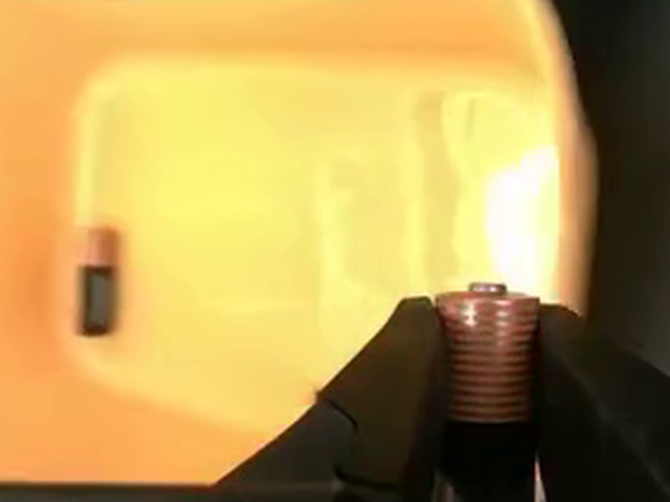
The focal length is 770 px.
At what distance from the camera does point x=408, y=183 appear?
About 30.0 cm.
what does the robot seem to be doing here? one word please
sorting
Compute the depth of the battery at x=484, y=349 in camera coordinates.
About 9.8 cm.
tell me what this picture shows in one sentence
a dark gripper holds a copper-topped battery over a bright yellow container, with another similar battery lying off to the left.
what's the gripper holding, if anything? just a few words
a copper and black battery
